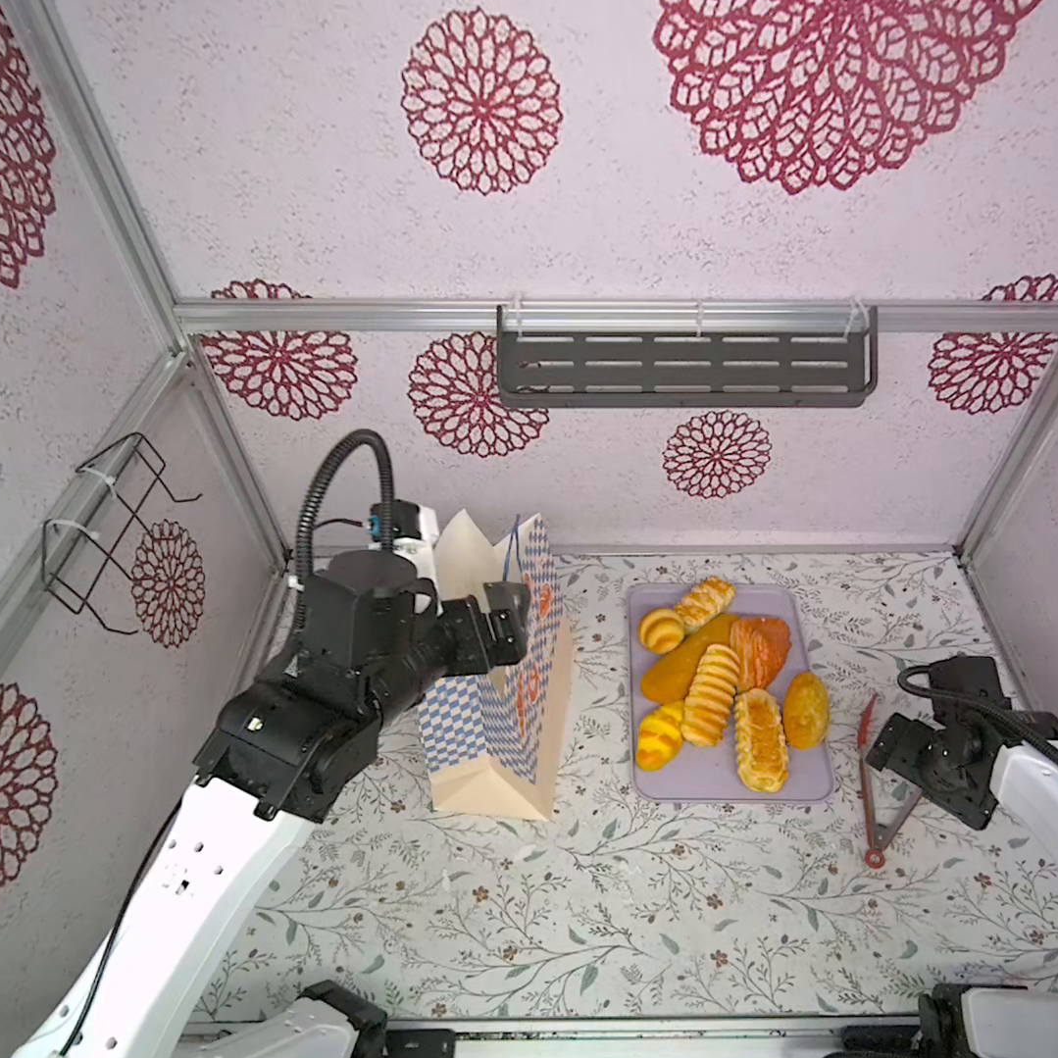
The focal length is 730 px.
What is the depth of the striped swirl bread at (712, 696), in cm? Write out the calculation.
Endpoints: (697, 747), (726, 645)
Actual span ≈ 14.5 cm
Span in the image = √((726 − 697)² + (747 − 645)²) = 106 px
Depth = focal length × actual span ÷ span in the image = 730 × 14.5 ÷ 106 = 99.9 cm
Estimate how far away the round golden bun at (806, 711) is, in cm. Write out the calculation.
Endpoints: (806, 672), (806, 750)
Actual span ≈ 10.8 cm
Span in the image = 750 − 672 = 78 px
Depth = focal length × actual span ÷ span in the image = 730 × 10.8 ÷ 78 = 101.1 cm
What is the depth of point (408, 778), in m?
0.974
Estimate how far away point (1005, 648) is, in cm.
117.3
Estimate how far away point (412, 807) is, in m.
0.949
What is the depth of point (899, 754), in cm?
80.5
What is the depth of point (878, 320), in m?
0.923
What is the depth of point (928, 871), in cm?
89.4
